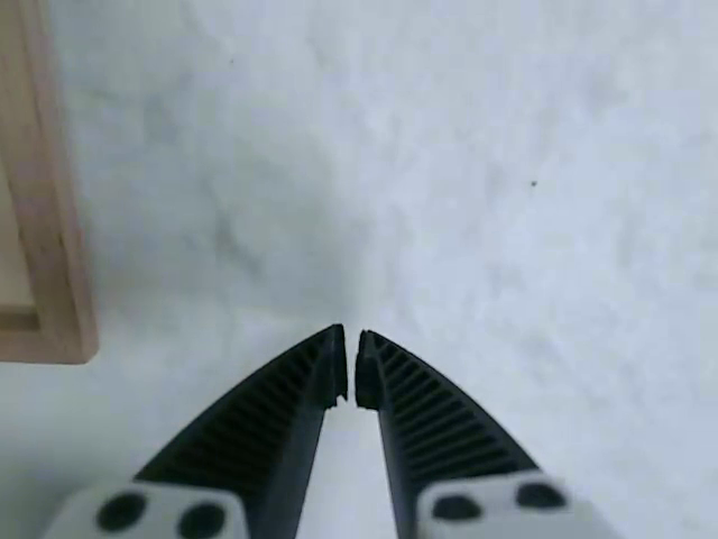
**Question:** what depth is the spot at (x=686, y=343) at
**Answer:** ~0.136 m.

**Question:** What's the camera's distance to the spot at (x=337, y=259)?
**Answer:** ~0.126 m.

**Question:** What's the straight distance from the spot at (x=361, y=193) over to the spot at (x=51, y=390)?
**Answer:** ~0.102 m.

**Question:** Is the spot at (x=199, y=268) located more distant from the camera compared to the spot at (x=401, y=478)? (yes/no)
**Answer:** Yes.

**Question:** Range to the spot at (x=407, y=341)?
**Answer:** ~0.135 m.

